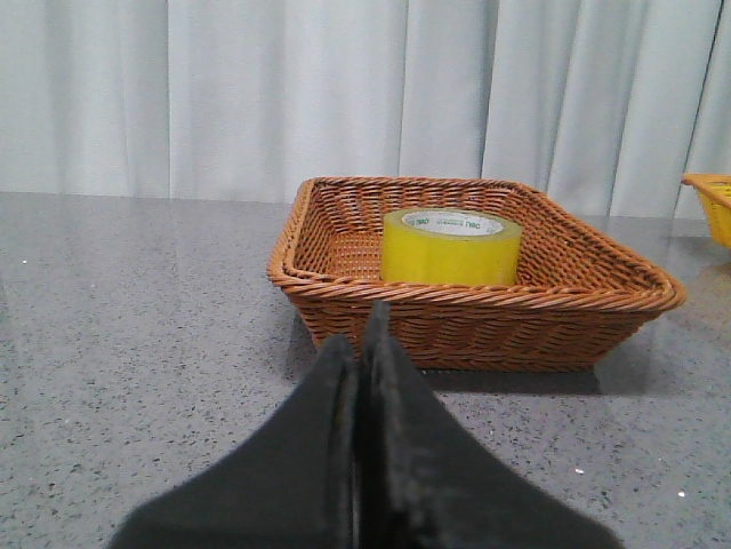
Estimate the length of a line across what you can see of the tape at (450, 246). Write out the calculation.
Real size ~ 10.8 cm
Edges: (381, 244), (520, 250)
Size in the image = sqrt((520 - 381)**2 + (250 - 244)**2) = 139 px
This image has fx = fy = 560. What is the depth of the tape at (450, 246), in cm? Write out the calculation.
Depth = focal length * real size / size in the image = 560 * 10.8 / 139 = 43.5 cm
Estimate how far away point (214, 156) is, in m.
0.78
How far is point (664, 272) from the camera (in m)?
0.34
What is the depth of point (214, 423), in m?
0.29
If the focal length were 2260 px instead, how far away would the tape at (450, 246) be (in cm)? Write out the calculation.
Depth = focal length * real size / size in the image = 2260 * 10.8 / 139 = 175.6 cm
